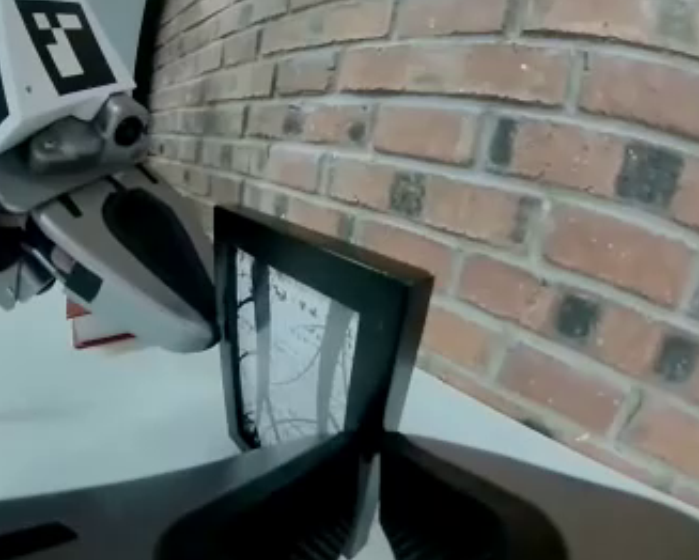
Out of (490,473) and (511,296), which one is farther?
(511,296)

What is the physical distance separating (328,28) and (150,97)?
72.7 centimetres

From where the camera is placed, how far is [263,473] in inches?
2.99

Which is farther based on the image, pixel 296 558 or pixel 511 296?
pixel 511 296

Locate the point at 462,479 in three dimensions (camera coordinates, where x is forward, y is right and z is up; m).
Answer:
(0.073, 0.029, -0.052)

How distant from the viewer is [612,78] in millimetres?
167

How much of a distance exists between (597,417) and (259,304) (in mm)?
275

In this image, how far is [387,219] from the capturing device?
1.064ft

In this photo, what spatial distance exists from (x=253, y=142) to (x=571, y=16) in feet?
1.389

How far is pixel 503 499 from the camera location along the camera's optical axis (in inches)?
2.42

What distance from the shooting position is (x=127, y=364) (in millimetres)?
265

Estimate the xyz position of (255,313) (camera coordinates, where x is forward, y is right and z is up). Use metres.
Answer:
(0.143, -0.042, -0.015)

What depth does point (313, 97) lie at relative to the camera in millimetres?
367

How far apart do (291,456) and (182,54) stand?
0.843 metres

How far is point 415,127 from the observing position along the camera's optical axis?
0.284m

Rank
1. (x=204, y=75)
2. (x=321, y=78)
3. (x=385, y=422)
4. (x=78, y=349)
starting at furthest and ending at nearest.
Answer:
(x=204, y=75), (x=321, y=78), (x=78, y=349), (x=385, y=422)

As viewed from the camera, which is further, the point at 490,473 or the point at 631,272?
the point at 631,272

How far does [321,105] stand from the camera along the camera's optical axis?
358mm

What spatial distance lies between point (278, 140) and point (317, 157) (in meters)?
0.084

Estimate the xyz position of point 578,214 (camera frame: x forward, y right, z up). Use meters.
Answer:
(0.206, 0.170, 0.049)

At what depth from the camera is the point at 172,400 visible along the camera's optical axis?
0.238m

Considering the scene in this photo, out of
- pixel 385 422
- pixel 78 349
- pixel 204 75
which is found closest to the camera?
pixel 385 422

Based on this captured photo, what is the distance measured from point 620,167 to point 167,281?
0.296 m
